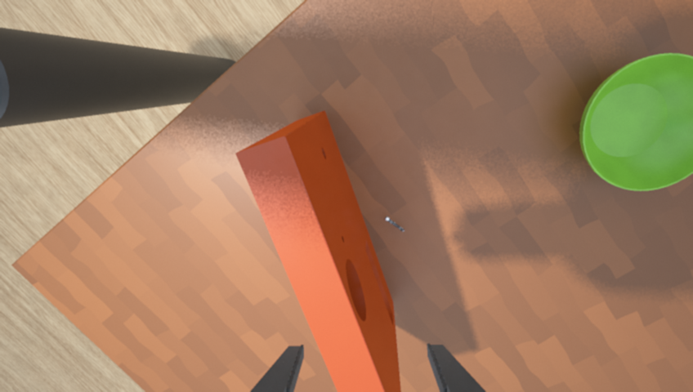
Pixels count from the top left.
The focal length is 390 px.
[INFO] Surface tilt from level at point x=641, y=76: 44°
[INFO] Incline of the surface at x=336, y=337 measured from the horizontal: 0°
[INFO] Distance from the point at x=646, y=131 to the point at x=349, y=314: 0.288 metres
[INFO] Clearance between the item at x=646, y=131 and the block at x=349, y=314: 0.181 metres
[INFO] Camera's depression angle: 73°
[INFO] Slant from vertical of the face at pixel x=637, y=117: 90°
